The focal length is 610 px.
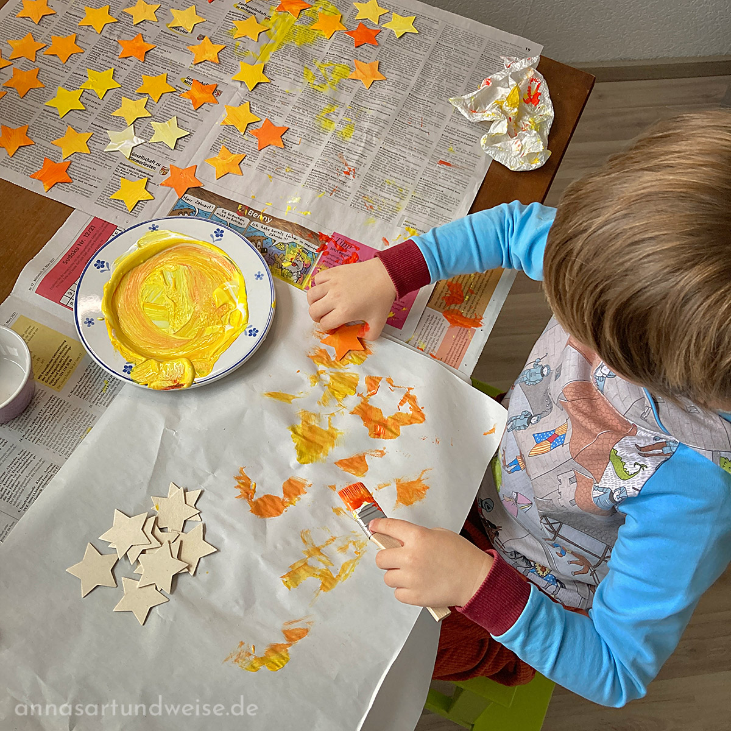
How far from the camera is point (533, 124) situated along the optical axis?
75 centimetres

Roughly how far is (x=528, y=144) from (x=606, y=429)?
0.37 m

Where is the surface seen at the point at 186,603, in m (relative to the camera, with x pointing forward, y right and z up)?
(0.57, -0.17, -0.22)

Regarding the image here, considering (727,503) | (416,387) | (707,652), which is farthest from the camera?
(707,652)

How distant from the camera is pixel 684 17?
1.53 m

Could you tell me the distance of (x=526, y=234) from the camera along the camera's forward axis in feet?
2.21

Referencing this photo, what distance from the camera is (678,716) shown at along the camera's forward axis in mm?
1132

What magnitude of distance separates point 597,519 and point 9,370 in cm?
63

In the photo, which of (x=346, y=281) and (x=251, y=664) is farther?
(x=346, y=281)

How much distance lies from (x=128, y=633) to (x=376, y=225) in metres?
0.50

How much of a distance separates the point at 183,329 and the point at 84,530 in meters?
0.22

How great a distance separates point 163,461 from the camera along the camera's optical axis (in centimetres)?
61

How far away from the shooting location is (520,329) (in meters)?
1.41

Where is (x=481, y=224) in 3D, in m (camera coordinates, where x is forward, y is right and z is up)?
(0.68, 0.13, 0.16)

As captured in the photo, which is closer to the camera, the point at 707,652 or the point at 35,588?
the point at 35,588

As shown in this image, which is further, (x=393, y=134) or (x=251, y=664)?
(x=393, y=134)

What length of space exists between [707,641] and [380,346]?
99 centimetres

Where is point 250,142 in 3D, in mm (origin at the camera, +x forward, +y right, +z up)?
(756, -144, 278)

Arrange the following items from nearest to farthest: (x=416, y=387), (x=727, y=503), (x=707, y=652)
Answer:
(x=727, y=503) → (x=416, y=387) → (x=707, y=652)

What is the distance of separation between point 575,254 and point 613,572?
323mm

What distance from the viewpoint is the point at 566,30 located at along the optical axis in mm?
1518

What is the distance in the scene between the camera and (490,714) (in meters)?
0.78

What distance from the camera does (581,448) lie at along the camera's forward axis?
607 millimetres
